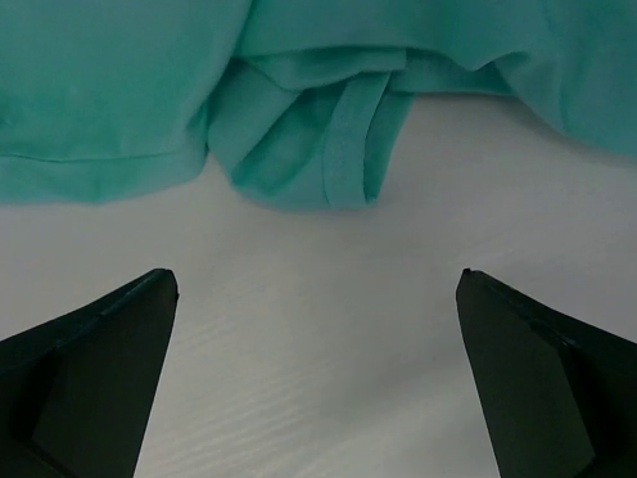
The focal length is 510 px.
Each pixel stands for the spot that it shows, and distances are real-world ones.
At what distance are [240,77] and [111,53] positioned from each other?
0.164 feet

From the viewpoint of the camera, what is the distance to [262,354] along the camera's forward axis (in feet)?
0.711

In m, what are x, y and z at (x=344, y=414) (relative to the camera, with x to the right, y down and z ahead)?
(0.011, 0.071, 0.209)

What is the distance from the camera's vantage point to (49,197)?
23.0cm

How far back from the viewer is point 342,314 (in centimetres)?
21.2

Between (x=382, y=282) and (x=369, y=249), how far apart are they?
0.014 m

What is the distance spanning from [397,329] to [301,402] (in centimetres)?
5.0

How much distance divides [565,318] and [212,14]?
5.71 inches

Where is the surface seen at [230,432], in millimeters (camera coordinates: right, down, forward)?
(-37, 81, 217)

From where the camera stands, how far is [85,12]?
173 millimetres

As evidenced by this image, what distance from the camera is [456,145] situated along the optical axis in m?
0.208

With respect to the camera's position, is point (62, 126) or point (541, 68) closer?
point (541, 68)

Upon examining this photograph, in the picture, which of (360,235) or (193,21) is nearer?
(193,21)

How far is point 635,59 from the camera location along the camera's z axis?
0.157 meters

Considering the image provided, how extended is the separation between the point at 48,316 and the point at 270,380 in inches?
4.38

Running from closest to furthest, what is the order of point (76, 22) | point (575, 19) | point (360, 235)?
point (575, 19) → point (76, 22) → point (360, 235)

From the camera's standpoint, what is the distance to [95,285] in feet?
0.766

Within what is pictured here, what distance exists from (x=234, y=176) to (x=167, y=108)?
0.038 meters

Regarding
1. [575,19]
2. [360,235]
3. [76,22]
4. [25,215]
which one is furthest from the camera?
[25,215]

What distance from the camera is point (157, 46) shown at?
0.181 metres

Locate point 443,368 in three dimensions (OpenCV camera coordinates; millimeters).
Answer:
(49, 51, 203)

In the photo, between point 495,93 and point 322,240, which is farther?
point 322,240

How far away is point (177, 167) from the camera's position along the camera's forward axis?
0.219m
